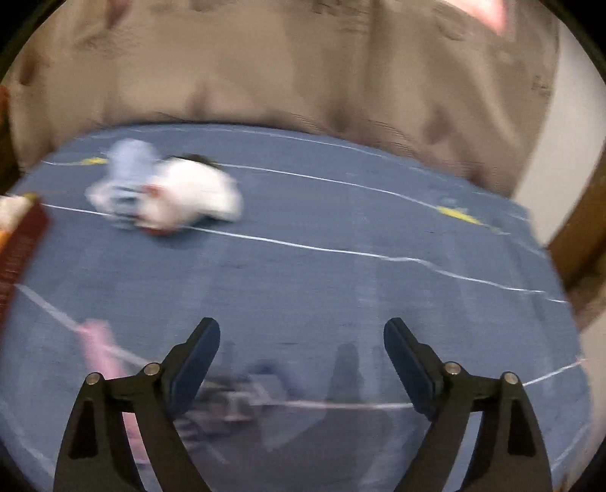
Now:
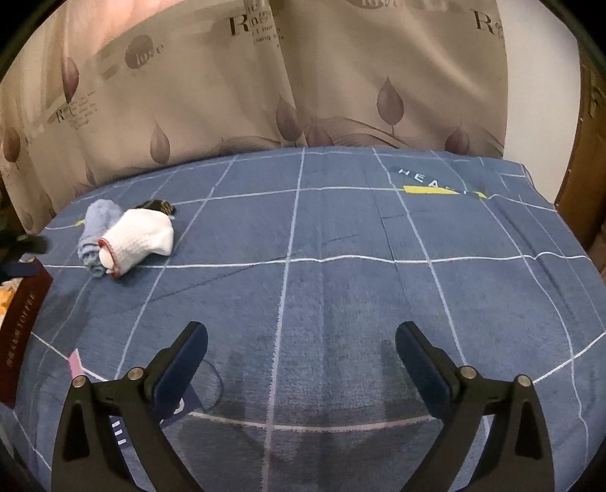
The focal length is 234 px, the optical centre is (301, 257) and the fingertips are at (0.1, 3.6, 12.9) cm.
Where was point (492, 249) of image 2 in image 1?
[496, 278]
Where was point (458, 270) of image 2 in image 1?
[467, 288]
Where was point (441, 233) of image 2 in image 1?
[459, 254]
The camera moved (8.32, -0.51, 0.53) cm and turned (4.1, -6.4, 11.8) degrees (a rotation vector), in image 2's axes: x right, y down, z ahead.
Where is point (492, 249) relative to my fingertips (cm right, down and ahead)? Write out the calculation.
In image 1: (496, 278)
Lens distortion: too large to triangulate
Estimated depth ≈ 18.1 cm
Right of the camera ≈ 19.6 cm
Down from the camera ≈ -0.7 cm
Offset = (right, down, depth) - fingertips = (19.6, -0.7, 18.1) - (0.1, 3.6, 12.9) = (19.5, -4.3, 5.2) cm
Would the fingertips close on that exact spot? no
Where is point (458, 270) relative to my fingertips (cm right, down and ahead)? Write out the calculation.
In image 1: (467, 288)
Lens distortion: too large to triangulate
Estimated depth ≈ 17.0 cm
Right of the camera ≈ 13.7 cm
Down from the camera ≈ 1.1 cm
Offset = (right, down, depth) - fingertips = (13.7, 1.1, 17.0) - (0.1, 3.6, 12.9) = (13.6, -2.5, 4.1) cm
Would the fingertips close on that exact spot? no
